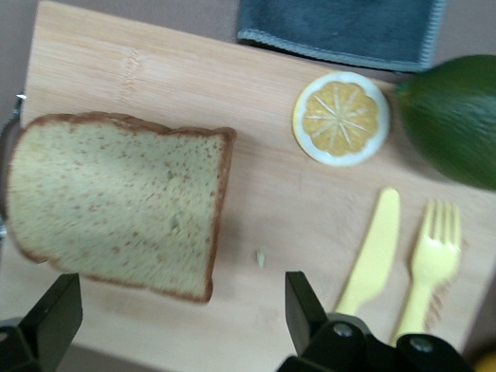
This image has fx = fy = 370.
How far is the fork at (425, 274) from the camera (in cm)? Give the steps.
Actual size: about 2.9 cm
Opposite edges: (410, 271), (451, 281)
Size in the image = sqrt((451 - 410)^2 + (281 - 271)^2) = 42 px
Distance = focal length * actual size / size in the image = 370 * 2.9 / 42 = 25.5 cm
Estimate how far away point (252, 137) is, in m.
0.238
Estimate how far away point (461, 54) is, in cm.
22.6
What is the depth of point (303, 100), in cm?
22.9
